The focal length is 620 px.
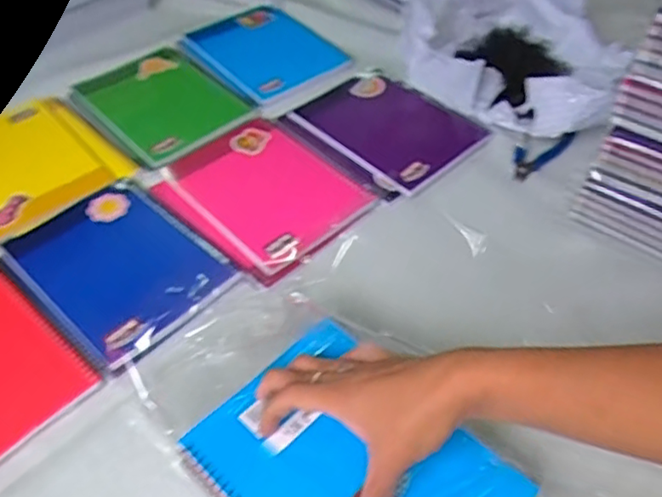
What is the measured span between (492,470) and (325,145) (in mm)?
415

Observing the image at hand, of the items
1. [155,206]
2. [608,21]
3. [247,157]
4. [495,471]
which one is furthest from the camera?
[608,21]

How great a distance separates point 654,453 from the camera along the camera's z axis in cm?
32.9

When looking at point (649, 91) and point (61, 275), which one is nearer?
point (649, 91)

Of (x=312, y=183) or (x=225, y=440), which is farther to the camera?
(x=312, y=183)

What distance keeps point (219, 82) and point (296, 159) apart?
173 mm

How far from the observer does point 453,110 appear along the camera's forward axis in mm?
741

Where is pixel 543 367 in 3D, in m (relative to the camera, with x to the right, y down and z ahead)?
(0.118, 0.066, 0.343)

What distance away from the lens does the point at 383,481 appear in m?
0.376

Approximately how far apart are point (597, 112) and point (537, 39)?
0.775 ft

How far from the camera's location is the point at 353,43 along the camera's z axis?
908mm

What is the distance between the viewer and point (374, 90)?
30.83 inches

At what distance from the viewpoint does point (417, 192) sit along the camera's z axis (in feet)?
2.135

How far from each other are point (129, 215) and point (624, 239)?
1.623 feet

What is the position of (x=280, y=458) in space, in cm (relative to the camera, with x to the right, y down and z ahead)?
(-3.4, 14.2, 41.8)

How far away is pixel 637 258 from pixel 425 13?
1.292 ft

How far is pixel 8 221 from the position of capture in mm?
629

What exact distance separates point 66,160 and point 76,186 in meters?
0.048

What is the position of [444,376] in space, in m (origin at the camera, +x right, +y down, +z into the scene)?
(0.066, 0.074, 0.358)

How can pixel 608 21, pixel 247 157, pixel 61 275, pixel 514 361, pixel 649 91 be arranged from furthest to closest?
pixel 608 21 > pixel 247 157 > pixel 61 275 > pixel 649 91 > pixel 514 361

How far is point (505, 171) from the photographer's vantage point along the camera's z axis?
673 mm

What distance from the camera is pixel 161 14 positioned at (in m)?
0.956

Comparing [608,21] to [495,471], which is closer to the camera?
[495,471]
